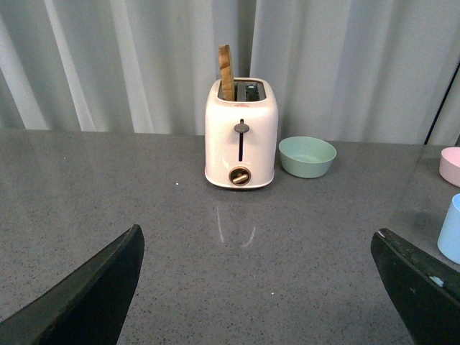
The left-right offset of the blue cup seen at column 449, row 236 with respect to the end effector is 30.6 centimetres right.
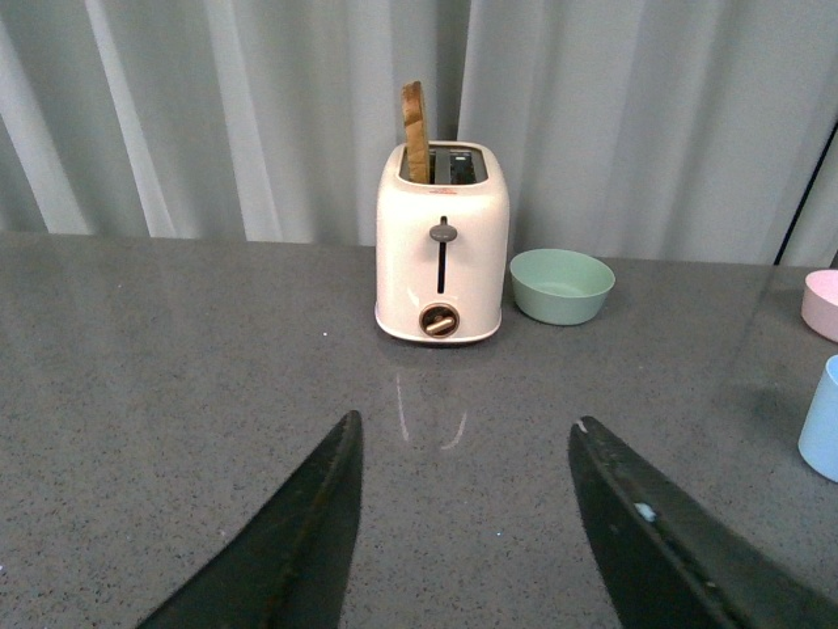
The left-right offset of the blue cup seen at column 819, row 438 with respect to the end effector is 30.6 centimetres right.
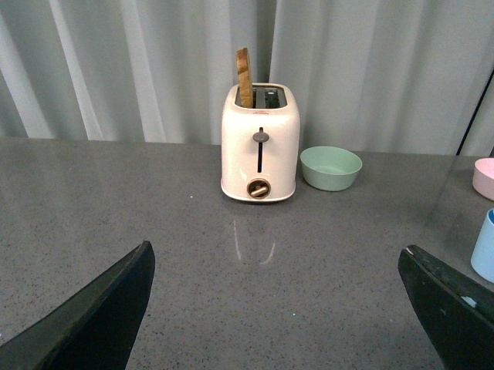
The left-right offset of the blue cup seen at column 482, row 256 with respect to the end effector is 30.9 centimetres right.
